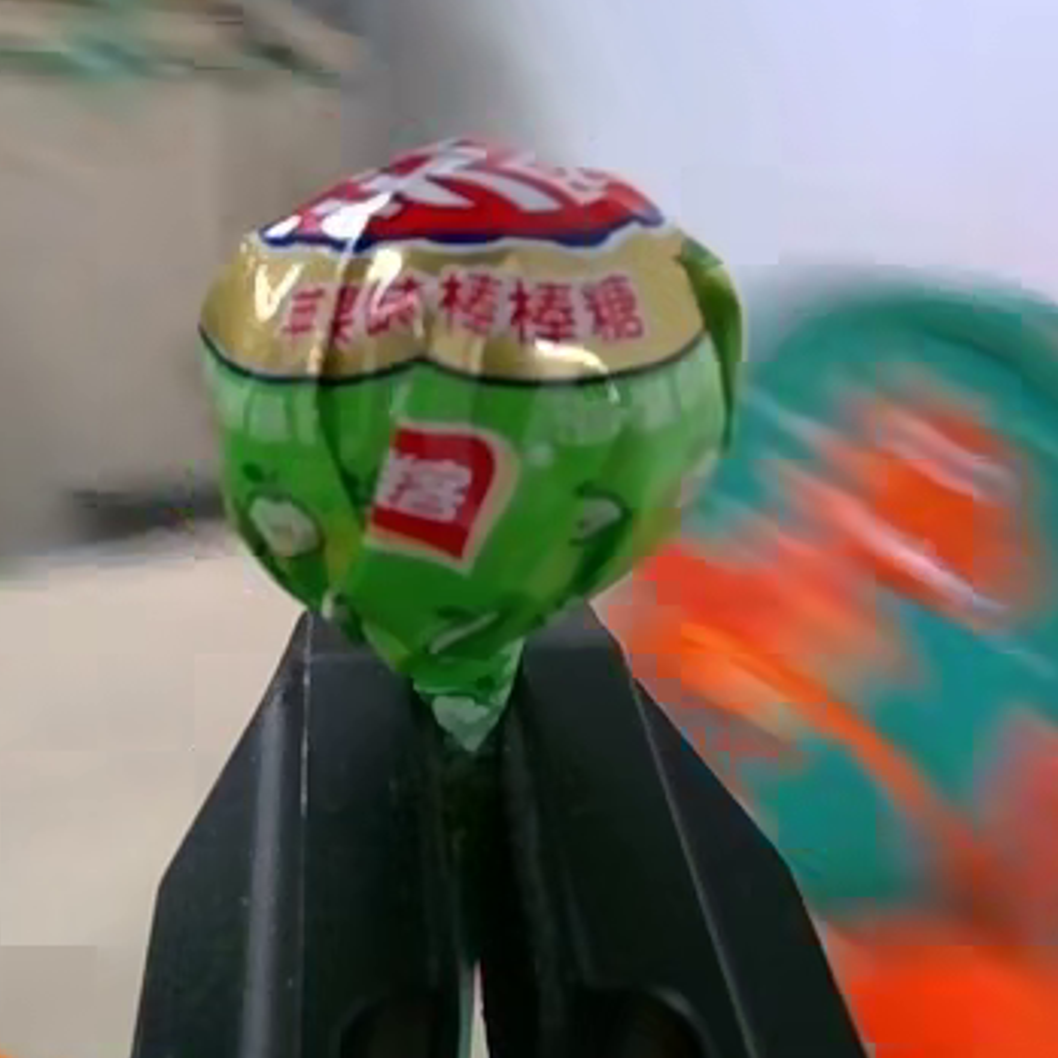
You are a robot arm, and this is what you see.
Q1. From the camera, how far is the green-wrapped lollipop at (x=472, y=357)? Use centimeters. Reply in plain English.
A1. The range from the camera to the green-wrapped lollipop at (x=472, y=357) is 6.2 centimeters.

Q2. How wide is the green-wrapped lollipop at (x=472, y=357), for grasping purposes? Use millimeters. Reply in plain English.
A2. A grasp on the green-wrapped lollipop at (x=472, y=357) requires a jaw opening of about 28 millimeters.

